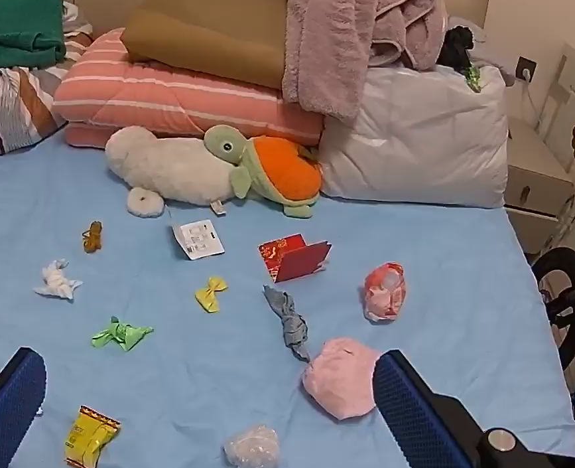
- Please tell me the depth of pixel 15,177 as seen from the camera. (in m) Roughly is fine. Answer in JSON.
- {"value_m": 0.80}
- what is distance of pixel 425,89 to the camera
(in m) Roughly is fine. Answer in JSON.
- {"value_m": 0.76}
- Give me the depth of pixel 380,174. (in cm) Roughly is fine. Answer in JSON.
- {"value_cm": 84}
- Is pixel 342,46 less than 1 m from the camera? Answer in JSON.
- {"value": true}
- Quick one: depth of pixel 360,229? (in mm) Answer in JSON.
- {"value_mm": 829}
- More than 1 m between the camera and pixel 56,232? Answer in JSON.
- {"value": false}
